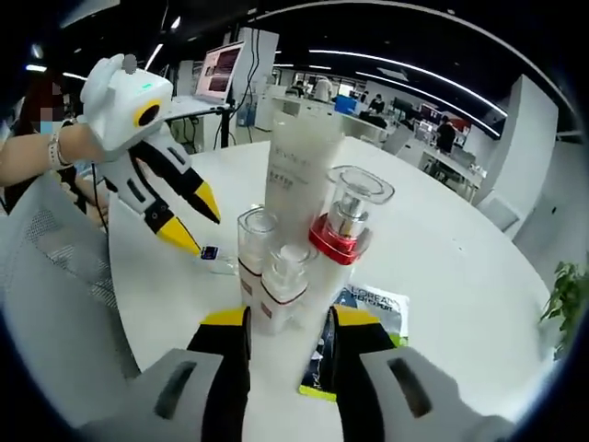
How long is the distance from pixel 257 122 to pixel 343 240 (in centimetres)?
371.4

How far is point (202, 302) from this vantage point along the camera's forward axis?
0.629 feet

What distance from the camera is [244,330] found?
0.252ft

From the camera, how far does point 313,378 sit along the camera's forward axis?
0.471ft

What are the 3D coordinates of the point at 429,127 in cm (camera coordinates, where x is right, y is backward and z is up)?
(315.1, -325.2, 215.9)

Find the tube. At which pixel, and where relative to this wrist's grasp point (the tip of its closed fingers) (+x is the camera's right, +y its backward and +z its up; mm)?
(296,175), offset (-8, 0, 86)

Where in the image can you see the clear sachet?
(218, 258)

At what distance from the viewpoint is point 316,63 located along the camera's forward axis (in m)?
3.994

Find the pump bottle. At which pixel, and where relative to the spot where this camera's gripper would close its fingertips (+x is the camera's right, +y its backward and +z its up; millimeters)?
(345, 231), offset (21, 12, 49)

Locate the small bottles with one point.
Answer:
[274,272]

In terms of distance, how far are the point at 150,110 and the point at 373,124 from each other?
2542 millimetres

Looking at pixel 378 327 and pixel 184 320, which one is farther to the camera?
pixel 184 320

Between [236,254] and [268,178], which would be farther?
[236,254]

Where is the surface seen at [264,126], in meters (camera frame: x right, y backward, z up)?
(-0.509, -3.303, 1.771)

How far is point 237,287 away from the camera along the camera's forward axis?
21.7 centimetres

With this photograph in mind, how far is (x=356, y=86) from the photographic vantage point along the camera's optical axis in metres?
4.108

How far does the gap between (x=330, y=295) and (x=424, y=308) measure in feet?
0.647

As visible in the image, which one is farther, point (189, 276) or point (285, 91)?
point (285, 91)

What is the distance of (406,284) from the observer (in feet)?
0.836

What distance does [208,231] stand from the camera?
0.280 m

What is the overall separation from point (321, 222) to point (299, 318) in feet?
0.355
